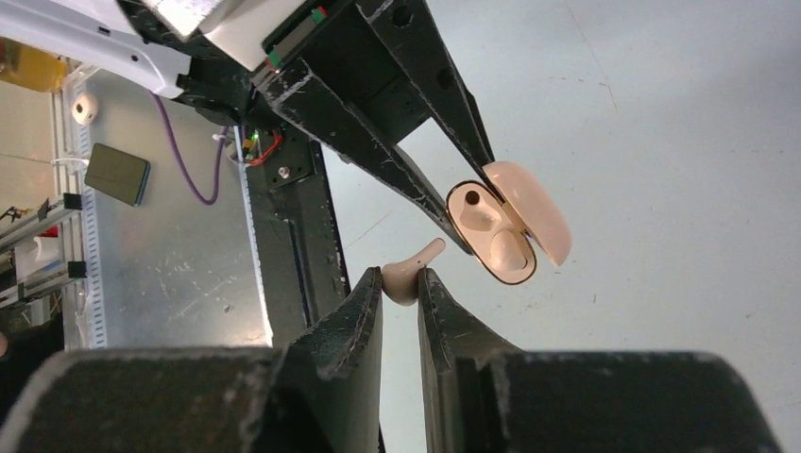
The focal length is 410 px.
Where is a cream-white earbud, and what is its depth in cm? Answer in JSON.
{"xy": [399, 273], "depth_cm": 14.8}
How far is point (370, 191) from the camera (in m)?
0.460
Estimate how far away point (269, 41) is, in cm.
15.4
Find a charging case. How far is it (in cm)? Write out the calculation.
Pixel: (496, 221)
Opposite edges: (472, 250), (549, 196)
Apparent size = √((549 - 472)² + (250 - 196)²) = 94 px
Actual size ≈ 4.1 cm
Distance from the camera = focal length × actual size / apparent size = 410 × 4.1 / 94 = 17.9 cm
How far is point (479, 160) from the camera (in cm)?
18.4
